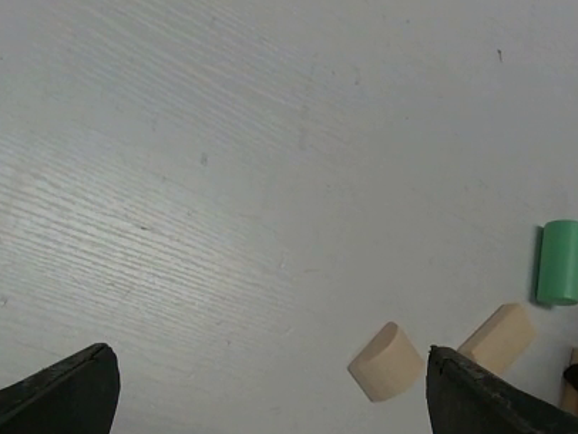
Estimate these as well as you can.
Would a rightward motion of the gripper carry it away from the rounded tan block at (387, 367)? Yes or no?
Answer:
No
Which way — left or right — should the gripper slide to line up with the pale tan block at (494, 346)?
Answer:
Right
